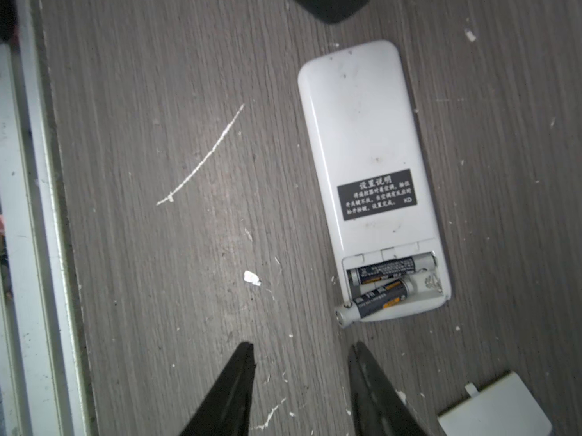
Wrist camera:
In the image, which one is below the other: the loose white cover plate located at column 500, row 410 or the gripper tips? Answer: the loose white cover plate located at column 500, row 410
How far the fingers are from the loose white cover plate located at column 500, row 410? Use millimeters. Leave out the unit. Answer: 126
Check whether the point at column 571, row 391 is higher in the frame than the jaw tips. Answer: no
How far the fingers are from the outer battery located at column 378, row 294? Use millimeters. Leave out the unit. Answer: 53
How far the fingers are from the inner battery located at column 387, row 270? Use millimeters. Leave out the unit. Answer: 62
